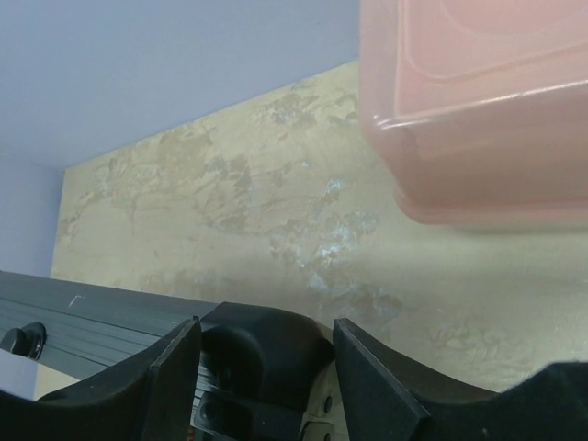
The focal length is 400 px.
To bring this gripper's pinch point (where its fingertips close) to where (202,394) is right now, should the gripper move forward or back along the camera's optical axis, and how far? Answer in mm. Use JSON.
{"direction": "back", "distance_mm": 18}

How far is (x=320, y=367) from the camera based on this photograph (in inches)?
5.18

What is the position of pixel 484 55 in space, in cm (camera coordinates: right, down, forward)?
(7.3, -6.3, 15.6)

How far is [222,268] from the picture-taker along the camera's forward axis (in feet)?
1.57

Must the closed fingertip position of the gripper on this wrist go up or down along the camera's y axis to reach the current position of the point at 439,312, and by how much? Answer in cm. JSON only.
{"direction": "down", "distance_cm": 4.1}

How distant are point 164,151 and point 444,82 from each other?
1.632 feet

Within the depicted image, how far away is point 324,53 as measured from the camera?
43.6 centimetres

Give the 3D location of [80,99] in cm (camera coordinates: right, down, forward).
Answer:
(-28.9, -16.3, 52.3)

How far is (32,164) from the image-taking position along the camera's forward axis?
71.8 cm

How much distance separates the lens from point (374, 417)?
0.277ft

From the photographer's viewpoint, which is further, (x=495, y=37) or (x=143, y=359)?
(x=495, y=37)

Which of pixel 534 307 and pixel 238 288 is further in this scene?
pixel 238 288

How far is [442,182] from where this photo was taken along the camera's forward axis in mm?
206

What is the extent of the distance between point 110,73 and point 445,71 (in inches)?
17.01

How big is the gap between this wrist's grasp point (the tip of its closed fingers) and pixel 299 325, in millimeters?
14

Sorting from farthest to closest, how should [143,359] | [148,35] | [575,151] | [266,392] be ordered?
[148,35] → [575,151] → [266,392] → [143,359]

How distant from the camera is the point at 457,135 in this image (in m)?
0.16

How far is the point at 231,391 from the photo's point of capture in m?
0.12

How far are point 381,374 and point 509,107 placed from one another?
0.12 m

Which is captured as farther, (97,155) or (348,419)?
(97,155)

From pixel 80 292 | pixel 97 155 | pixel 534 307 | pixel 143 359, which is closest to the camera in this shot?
pixel 143 359

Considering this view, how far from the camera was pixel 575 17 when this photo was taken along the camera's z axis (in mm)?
143

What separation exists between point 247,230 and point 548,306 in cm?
30.2

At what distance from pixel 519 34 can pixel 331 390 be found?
0.15m

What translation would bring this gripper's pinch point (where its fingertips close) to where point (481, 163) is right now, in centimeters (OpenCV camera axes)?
(9.4, -6.3, 3.7)

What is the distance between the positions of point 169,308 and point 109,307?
4.0 cm

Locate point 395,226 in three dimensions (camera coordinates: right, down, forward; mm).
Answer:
(95, 6, 380)
